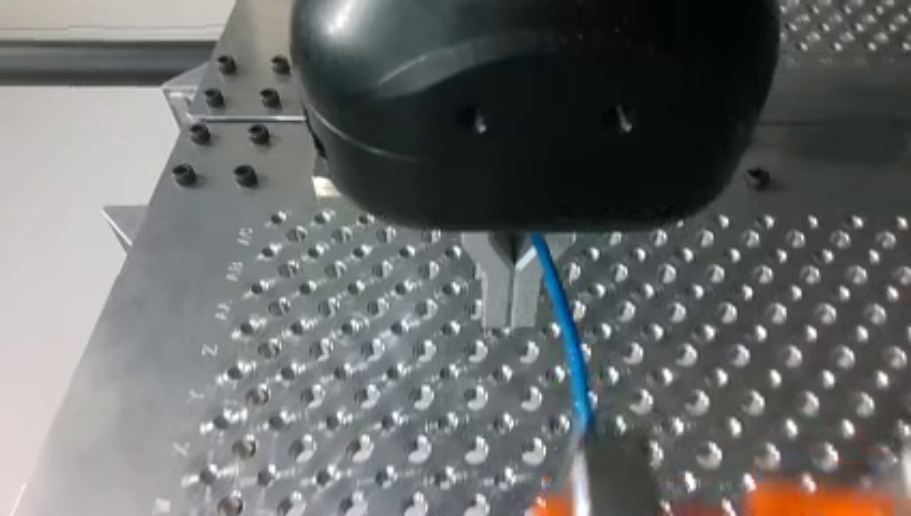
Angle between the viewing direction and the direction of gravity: 40°
